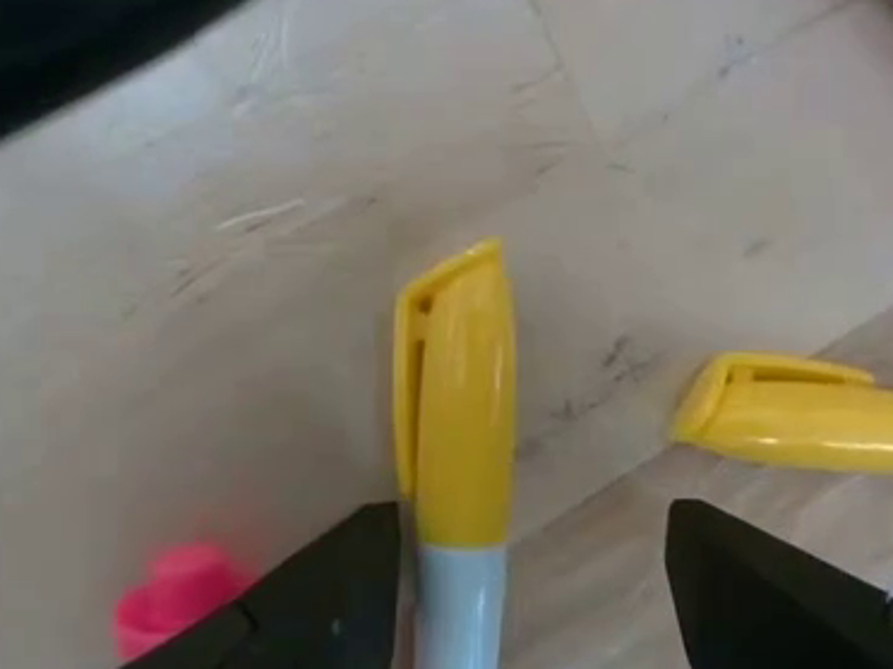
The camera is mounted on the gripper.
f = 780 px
A vertical line sweeps across the photo from left to right. Which does it reach last, the white barrel at (459, 569) or the yellow cap at (790, 411)?
Options: the white barrel | the yellow cap
the yellow cap
Project the centers of the white barrel at (459, 569) and the yellow cap at (790, 411) onto the image's horizontal axis. Which end of the resulting interval, left or right, comes from the yellow cap at (790, 411)?
Options: right | left
right
Sliding a ruler held flat across the picture from its top edge downward, which of the white barrel at (459, 569) or the yellow cap at (790, 411) does the ruler reach first?
Options: the yellow cap | the white barrel
the yellow cap
If this photo were flipped upside down, would the yellow cap at (790, 411) appear above the white barrel at (459, 569)?
Options: no | yes
no
